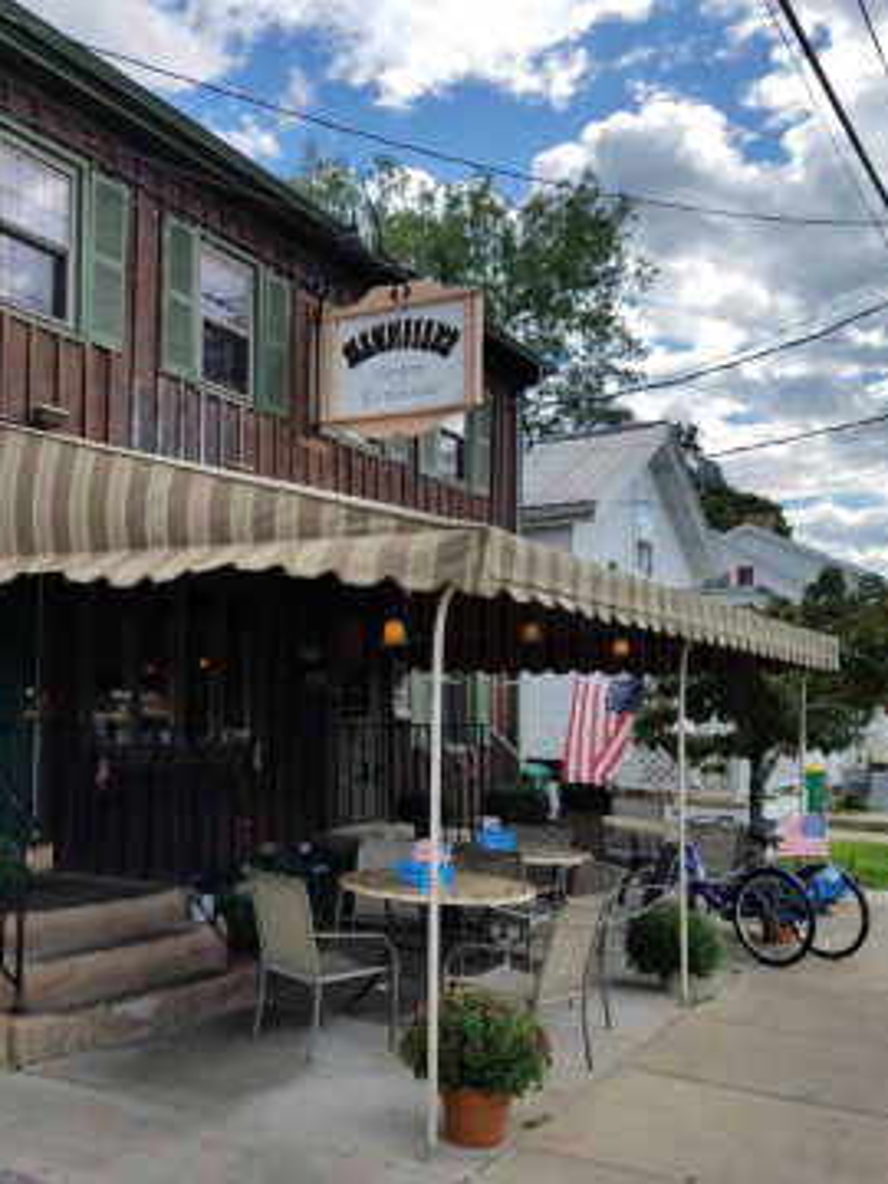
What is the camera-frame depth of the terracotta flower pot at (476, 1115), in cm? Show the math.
Edge pixels: (442, 1114), (510, 1114)
Physical span parallel to the image plane ≈ 26.7 cm
Span in pixels = 510 - 442 = 68 px
Focal length ≈ 1200 px
Distance from the camera = focal length × physical span / span in pixels = 1200 × 26.7 / 68 = 471.2 cm
